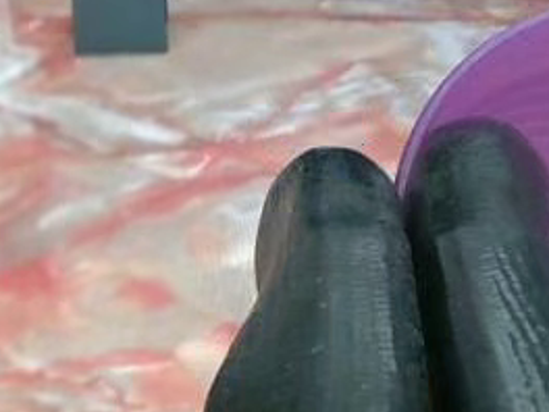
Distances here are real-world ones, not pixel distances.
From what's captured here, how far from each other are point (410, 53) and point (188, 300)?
0.340m

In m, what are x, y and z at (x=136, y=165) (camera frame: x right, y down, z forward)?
(-0.075, -0.022, 0.463)

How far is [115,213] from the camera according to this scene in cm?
42.0

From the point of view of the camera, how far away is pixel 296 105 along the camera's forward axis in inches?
21.11

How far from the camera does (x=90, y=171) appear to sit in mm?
455

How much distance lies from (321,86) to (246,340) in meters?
0.500

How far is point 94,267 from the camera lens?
380 mm

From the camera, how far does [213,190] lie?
439 mm

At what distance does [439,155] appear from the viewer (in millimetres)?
100

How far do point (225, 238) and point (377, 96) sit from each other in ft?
0.637

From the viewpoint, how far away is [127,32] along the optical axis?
1.991 feet

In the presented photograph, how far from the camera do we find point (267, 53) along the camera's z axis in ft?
2.034

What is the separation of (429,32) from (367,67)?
10.7 cm

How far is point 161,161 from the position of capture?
465 mm

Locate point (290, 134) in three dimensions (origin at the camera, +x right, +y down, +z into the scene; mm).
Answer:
(9, -43, 499)

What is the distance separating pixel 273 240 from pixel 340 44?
0.561 metres

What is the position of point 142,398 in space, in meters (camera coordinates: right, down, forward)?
(-0.047, 0.069, 0.311)
